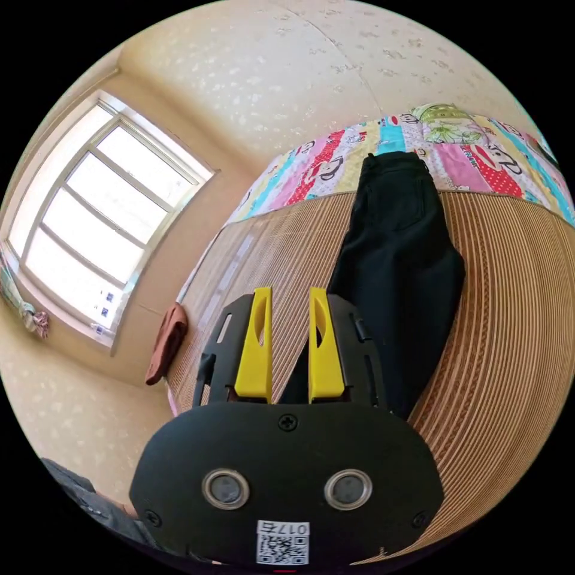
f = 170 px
Which one is closer up, point <265, 283> or point <206, 151>?

Point <265, 283>.

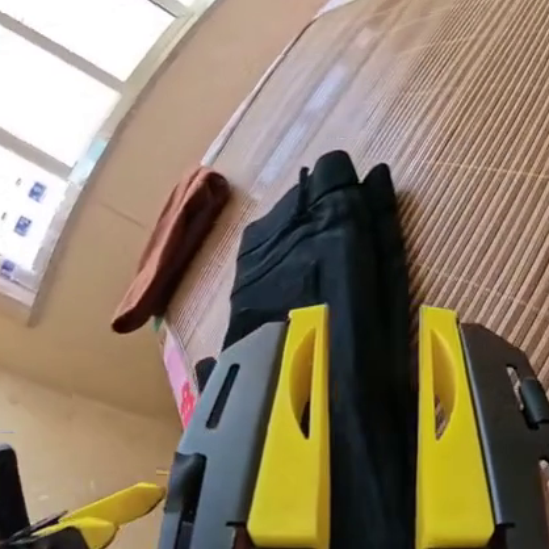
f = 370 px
Which one is closer up, point <174, 75> or point <208, 262>?

Point <208, 262>.

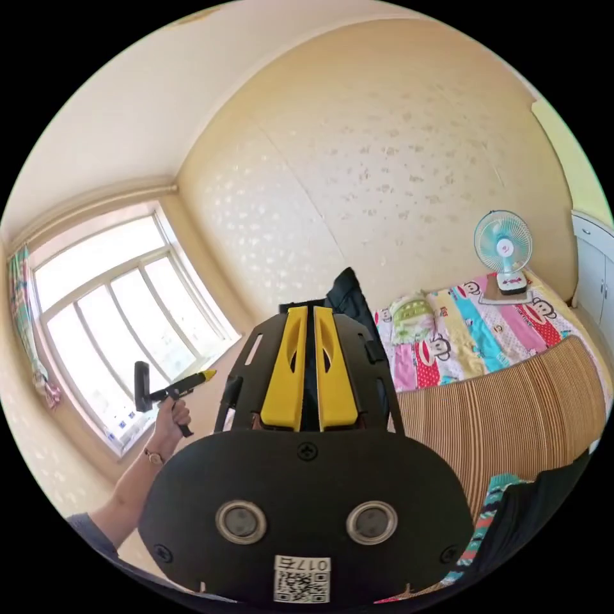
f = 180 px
Which one is closer up, point <380, 284> or point <347, 181>?

Point <347, 181>.

